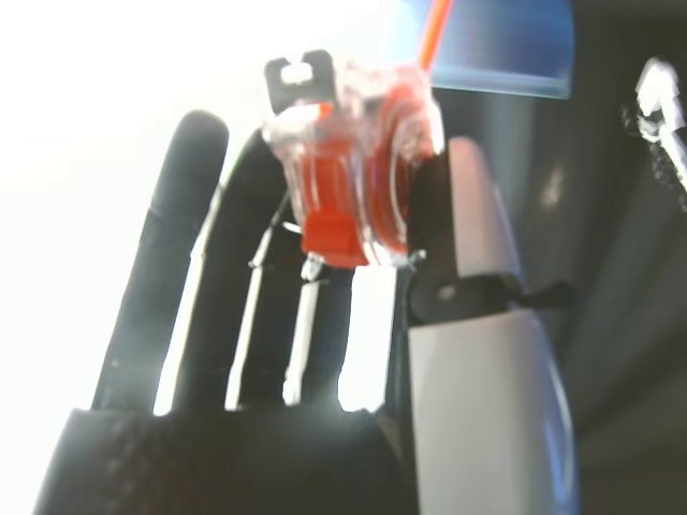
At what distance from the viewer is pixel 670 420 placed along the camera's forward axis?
2.104ft

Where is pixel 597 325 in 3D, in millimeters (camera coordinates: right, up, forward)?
(422, -74, 613)

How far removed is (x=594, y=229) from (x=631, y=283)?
0.374 ft

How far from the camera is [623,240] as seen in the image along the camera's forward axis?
542 millimetres

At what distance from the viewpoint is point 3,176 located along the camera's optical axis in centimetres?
15.1

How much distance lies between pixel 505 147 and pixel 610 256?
0.24 meters

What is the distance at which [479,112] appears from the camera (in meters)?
0.54

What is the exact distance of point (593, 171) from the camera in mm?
513

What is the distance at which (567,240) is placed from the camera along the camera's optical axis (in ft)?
1.87

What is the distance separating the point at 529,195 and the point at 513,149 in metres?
0.08

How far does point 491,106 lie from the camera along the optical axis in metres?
0.53

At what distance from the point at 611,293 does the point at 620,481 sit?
0.45 meters

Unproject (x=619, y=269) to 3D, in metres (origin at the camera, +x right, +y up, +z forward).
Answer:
(0.424, 0.021, 0.562)

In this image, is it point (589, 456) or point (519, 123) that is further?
point (589, 456)

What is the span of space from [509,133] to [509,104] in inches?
1.59

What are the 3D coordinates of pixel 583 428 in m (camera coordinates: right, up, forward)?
(0.464, -0.296, 0.712)

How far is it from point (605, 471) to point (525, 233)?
563 mm

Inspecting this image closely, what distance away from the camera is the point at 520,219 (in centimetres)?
58.3

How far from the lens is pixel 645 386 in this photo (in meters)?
0.63
